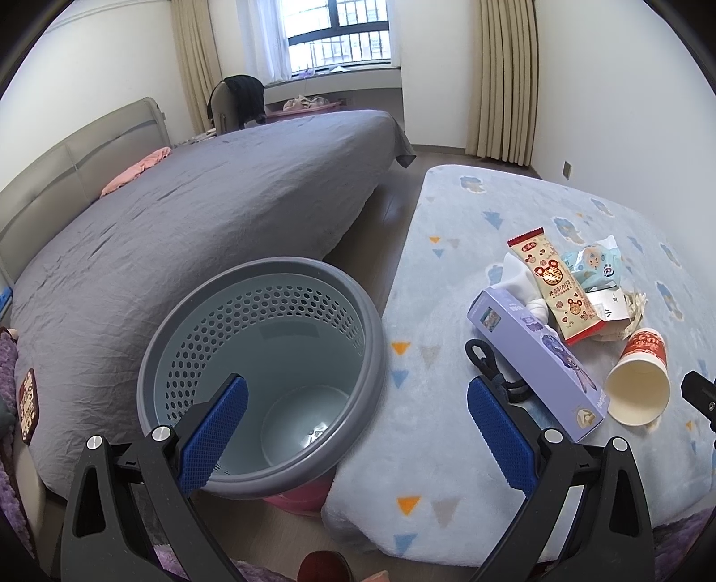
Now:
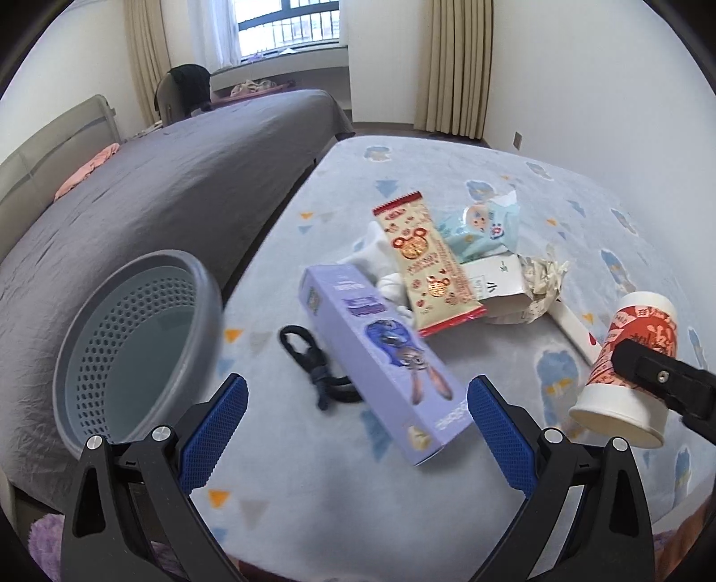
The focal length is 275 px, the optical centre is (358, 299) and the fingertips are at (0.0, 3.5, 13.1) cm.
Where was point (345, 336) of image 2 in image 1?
[527, 347]
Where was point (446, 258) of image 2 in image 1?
[576, 285]
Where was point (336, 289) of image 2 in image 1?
[511, 310]
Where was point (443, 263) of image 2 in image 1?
[575, 288]
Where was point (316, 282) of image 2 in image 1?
[495, 303]
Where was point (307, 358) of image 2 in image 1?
[487, 368]
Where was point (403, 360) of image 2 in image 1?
[568, 363]
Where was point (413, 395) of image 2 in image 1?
[582, 387]
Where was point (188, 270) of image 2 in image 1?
[330, 280]
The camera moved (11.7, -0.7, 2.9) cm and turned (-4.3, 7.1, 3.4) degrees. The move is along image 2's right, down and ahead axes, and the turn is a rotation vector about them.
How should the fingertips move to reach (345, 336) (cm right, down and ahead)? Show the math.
Same point in image 1: (527, 347)
Lens distortion: too large to triangulate
Depth by eye ≈ 16.9 cm
Right of the camera = (x - centre x) · depth / focal length = (345 - 358) · 16.9 / 275 = -0.8 cm
Down from the camera = (y - centre y) · depth / focal length = (336 - 299) · 16.9 / 275 = 2.3 cm
From the fingertips = (right, down, depth) - fingertips = (-0.8, 2.3, 16.9) - (0.0, 3.5, 13.1) = (-0.8, -1.2, 3.8) cm
Is that point where the fingertips would close? no
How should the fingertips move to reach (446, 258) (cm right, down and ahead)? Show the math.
Same point in image 1: (576, 285)
Lens distortion: too large to triangulate
Depth by eye ≈ 19.6 cm
Right of the camera ≈ 6.5 cm
Down from the camera ≈ -3.0 cm
From the fingertips = (right, down, depth) - fingertips = (6.5, -3.0, 19.6) - (0.0, 3.5, 13.1) = (6.5, -6.5, 6.5) cm
Is that point where the fingertips would close? no
